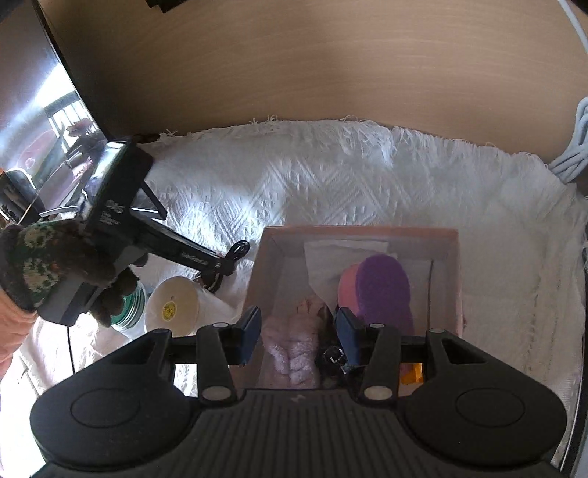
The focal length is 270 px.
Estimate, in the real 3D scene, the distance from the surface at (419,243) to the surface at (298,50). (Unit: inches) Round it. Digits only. 9
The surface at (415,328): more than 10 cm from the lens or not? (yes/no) yes
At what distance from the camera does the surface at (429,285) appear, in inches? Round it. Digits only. 11
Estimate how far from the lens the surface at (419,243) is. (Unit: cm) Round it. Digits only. 26
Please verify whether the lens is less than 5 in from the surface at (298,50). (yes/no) no
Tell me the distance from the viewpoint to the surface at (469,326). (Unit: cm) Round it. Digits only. 23
